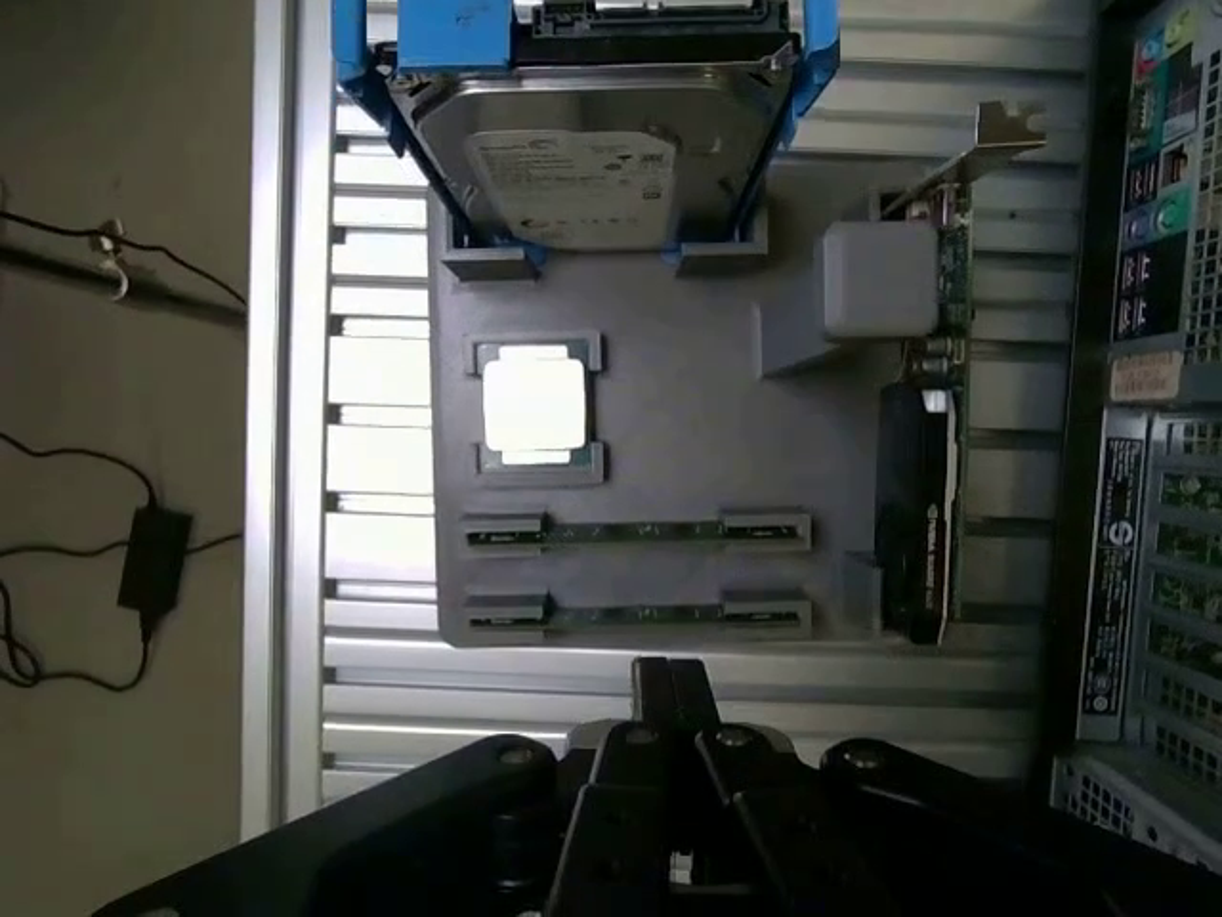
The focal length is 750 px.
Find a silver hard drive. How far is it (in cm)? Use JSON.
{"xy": [573, 172], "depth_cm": 22.8}
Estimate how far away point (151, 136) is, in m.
1.162
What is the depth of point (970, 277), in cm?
24.4
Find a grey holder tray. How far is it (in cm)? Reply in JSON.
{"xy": [631, 373], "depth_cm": 32.2}
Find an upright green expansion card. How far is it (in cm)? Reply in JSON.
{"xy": [925, 478], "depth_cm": 25.4}
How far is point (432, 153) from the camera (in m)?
0.213
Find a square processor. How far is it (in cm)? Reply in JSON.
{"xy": [535, 405], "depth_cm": 31.1}
